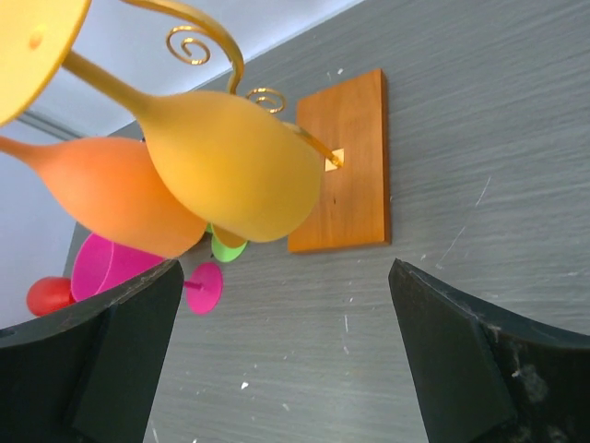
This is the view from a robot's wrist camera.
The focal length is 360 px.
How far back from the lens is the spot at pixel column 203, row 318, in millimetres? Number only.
505
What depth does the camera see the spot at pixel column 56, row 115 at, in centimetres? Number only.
85.9
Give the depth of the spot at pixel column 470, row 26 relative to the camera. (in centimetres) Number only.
39.2
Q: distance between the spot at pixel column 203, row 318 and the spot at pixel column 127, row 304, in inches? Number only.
16.7
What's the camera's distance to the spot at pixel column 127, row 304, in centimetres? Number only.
10.2
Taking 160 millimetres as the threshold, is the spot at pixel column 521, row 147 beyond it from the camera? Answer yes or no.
yes
